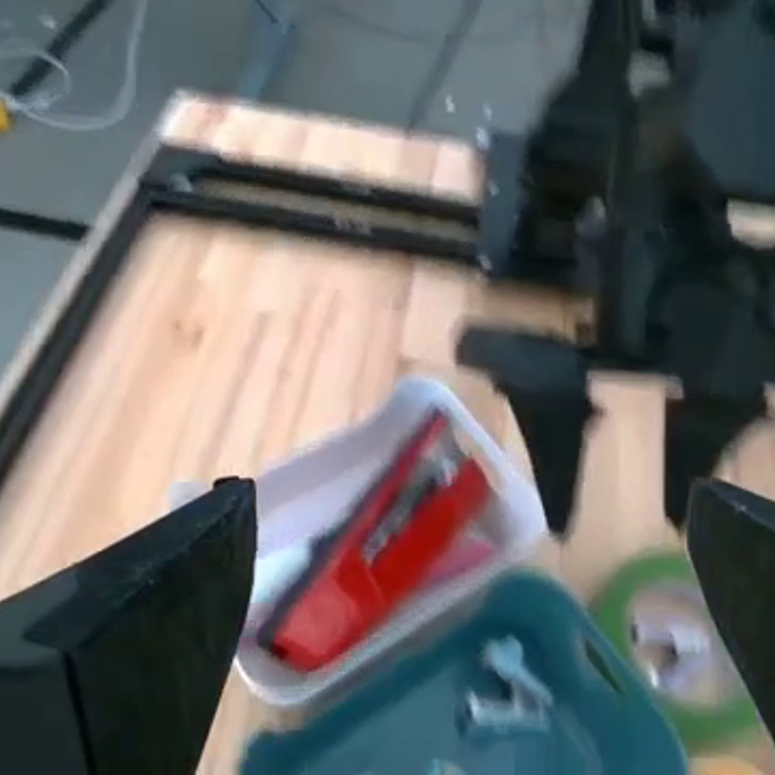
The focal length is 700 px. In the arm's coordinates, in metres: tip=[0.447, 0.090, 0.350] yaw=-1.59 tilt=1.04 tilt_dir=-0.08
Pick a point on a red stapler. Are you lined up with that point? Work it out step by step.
Red stapler: at (375, 556)
Spot straight below the gripper: below the picture
Gap right in the picture ≈ -0.007 m
Gap up in the picture ≈ 0.131 m
Picture right, in the arm's axes = (cos(yaw), sin(yaw)) = (cos(-1.59), sin(-1.59)) = (-0.019, -1.000)
Picture up, in the arm's axes = (-sin(yaw), cos(yaw)) = (1.000, -0.019)
Move = gap right · picture right + gap up · picture up = -0.007 · (-0.019, -1.000) + 0.131 · (1.000, -0.019) = (0.131, 0.005) m
New position = tip + move = (0.447, 0.090) + (0.131, 0.005) = (0.578, 0.095) m
Distance to move = √(0.131² + 0.005²) = 0.131 m
Lined up (within 0.02 m)? 0.131 ≥ 0.02, so no
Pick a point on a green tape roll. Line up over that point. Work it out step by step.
Green tape roll: at (657, 580)
Spot straight below the gripper: below the picture
Gap right in the picture ≈ 0.186 m
Gap up in the picture ≈ 0.148 m
Picture right, in the arm's axes = (cos(yaw), sin(yaw)) = (cos(-1.59), sin(-1.59)) = (-0.019, -1.000)
Picture up, in the arm's axes = (-sin(yaw), cos(yaw)) = (1.000, -0.019)
Move = gap right · picture right + gap up · picture up = 0.186 · (-0.019, -1.000) + 0.148 · (1.000, -0.019) = (0.144, -0.189) m
New position = tip + move = (0.447, 0.090) + (0.144, -0.189) = (0.591, -0.099) m
Distance to move = √(0.144² + (-0.189)²) = 0.238 m
Lined up before moving (within 0.02 m)? 0.238 ≥ 0.02, so no
